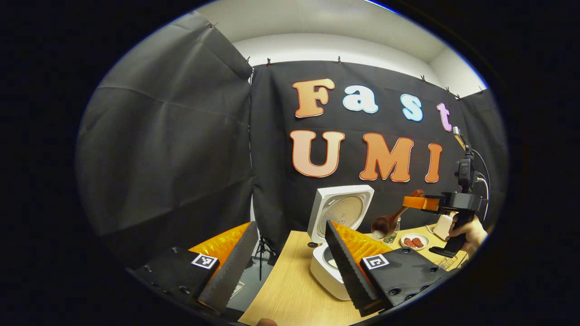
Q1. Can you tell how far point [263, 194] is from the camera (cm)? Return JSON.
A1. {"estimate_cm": 101.0}

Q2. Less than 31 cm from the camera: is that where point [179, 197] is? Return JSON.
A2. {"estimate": false}

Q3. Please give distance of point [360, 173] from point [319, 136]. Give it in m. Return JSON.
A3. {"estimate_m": 0.364}

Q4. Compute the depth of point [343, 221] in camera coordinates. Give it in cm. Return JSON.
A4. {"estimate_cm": 45.5}

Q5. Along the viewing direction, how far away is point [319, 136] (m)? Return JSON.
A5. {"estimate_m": 0.883}

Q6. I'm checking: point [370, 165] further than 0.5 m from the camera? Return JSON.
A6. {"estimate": true}

